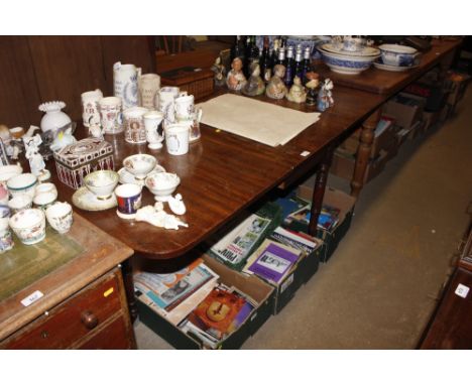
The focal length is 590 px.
Q: farther from camera: the magazine near 240,240 than the cardboard box near 235,337? Yes or no?
A: Yes.
Q: Range to the point at 441,238 in metres? Just the number.
A: 2.61
Q: In this picture, how far from the camera is the point at 109,296 in metres? Just the number.
A: 1.50
Q: Which of the point at 21,306 and the point at 183,81 is at the greater distance from the camera?
A: point at 183,81
